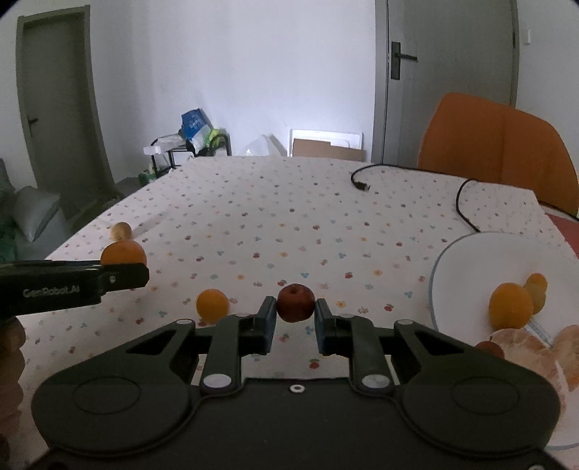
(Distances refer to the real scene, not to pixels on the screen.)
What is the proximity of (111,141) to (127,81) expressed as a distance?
0.653m

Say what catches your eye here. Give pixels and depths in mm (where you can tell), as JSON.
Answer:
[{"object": "small tangerine", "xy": [212, 304], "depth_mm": 182}, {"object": "black cable", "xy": [457, 203]}, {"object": "small dark red apple", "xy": [295, 302], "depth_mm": 131}, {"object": "white plate", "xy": [467, 268], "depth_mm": 187}, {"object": "orange chair", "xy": [496, 145], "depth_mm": 506}]

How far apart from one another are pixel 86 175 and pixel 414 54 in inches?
109.80

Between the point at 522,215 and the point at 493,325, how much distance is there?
0.267 metres

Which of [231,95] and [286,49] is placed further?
[231,95]

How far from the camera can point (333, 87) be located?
1.415 m

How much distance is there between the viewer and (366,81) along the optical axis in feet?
4.383

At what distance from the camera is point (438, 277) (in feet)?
0.548

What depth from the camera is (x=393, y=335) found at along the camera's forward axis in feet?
0.275

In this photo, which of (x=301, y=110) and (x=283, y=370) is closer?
(x=283, y=370)

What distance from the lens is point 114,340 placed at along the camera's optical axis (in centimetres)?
16.8

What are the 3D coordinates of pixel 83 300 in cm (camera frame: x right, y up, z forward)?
(-11.4, -3.2, 10.7)

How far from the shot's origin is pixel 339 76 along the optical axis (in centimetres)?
136.7

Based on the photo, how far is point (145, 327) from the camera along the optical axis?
0.596 feet

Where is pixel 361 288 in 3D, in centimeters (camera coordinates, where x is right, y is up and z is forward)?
(5.1, -3.9, 21.3)

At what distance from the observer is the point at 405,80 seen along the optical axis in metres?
1.246

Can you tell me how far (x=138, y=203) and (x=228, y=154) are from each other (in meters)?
1.603

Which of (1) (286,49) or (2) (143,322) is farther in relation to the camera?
(1) (286,49)
